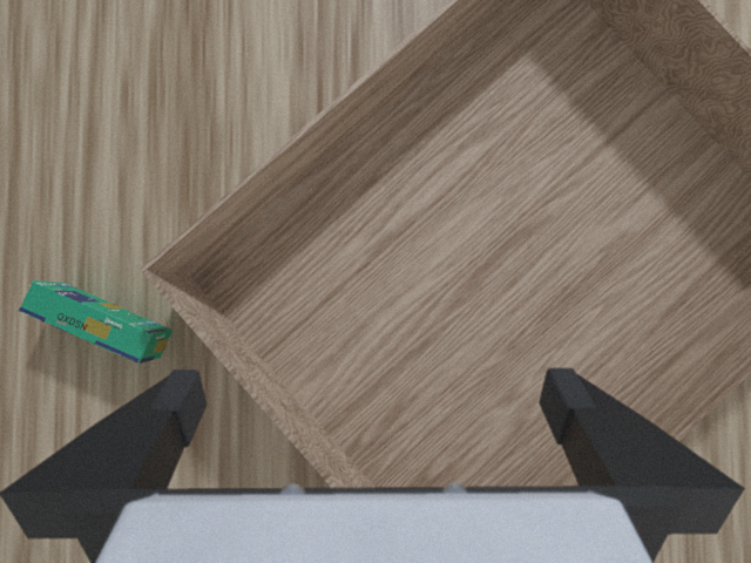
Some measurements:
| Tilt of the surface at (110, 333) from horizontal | 0 degrees |
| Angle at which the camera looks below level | 87 degrees |
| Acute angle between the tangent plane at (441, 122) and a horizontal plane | 0 degrees |
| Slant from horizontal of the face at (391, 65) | 89 degrees |
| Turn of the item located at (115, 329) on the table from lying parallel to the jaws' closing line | 24 degrees |
